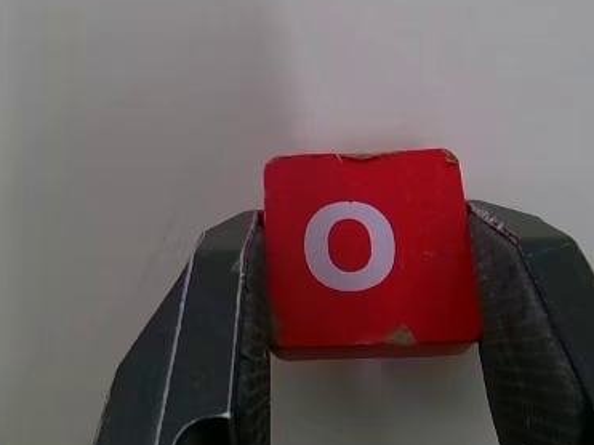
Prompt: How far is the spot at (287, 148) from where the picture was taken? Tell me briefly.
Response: 4.5 inches or so.

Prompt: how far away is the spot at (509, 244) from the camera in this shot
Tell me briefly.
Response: Looks like 3.1 inches.

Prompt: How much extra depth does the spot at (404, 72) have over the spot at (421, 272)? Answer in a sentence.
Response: It's 0.9 inches deeper.

